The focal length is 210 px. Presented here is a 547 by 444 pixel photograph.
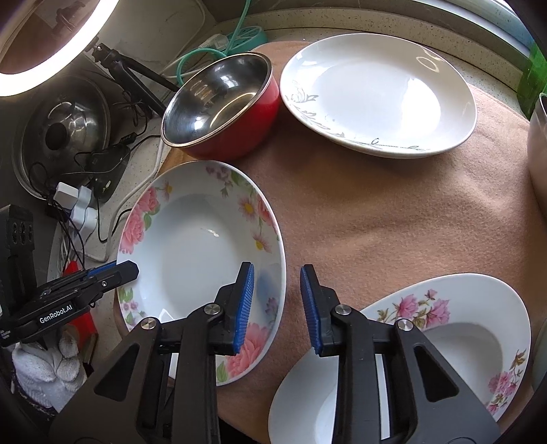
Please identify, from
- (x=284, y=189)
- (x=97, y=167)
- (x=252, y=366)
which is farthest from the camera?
(x=97, y=167)

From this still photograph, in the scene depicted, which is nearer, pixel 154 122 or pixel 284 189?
pixel 284 189

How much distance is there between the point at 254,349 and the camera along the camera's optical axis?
4.17 inches

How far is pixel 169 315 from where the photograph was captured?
160mm

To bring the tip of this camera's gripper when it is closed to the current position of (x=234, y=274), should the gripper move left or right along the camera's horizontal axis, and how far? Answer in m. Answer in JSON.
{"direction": "left", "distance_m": 0.031}

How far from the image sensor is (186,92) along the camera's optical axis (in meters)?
0.173

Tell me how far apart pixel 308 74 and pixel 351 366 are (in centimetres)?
22.5

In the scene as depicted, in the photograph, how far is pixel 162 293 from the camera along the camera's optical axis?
0.170 m

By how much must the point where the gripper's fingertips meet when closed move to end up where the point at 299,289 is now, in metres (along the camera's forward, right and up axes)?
(0.007, 0.016, -0.013)

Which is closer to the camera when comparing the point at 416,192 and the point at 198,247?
the point at 416,192

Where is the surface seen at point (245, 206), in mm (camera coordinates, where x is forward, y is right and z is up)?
(139, -19, 7)

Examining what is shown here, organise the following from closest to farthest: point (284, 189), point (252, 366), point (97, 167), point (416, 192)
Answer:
point (252, 366), point (416, 192), point (284, 189), point (97, 167)

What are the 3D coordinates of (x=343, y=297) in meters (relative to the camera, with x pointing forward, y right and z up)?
(0.125, 0.045, -0.054)

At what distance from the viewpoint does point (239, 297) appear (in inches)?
3.39

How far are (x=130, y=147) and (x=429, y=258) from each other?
19.72 inches

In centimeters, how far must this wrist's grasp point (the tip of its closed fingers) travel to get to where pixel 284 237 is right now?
3.1

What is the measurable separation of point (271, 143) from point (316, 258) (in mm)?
104

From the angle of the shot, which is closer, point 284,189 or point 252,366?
point 252,366

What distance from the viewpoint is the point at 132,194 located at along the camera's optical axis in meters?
0.248

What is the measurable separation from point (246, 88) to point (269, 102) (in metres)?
0.059

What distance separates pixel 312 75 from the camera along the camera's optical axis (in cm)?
17.5

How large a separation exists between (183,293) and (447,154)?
25.3 centimetres

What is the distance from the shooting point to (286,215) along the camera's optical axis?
0.155 m

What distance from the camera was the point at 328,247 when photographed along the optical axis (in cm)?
13.8

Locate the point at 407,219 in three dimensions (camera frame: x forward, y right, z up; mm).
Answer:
(123, 90, -2)

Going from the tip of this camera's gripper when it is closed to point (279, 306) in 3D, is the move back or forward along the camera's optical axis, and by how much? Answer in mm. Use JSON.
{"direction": "back", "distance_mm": 24}

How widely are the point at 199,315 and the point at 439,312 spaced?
123 mm
